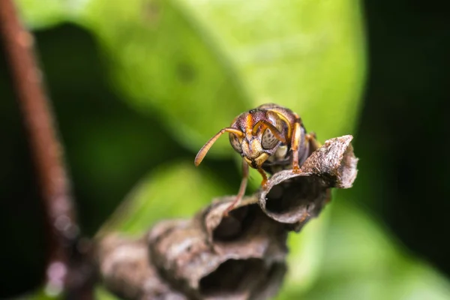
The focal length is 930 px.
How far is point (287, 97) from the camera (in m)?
0.147
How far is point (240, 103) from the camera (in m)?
0.148
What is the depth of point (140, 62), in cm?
15.8
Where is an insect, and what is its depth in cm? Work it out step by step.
Position in the image: (266, 142)
Opposite edges: (194, 162), (313, 133)
Apparent span = √((313 - 194)² + (162 - 133)²) = 122 px
Real span ≈ 1.4 cm
Distance = focal length · real span / apparent span = 930 · 1.4 / 122 = 10.7 cm
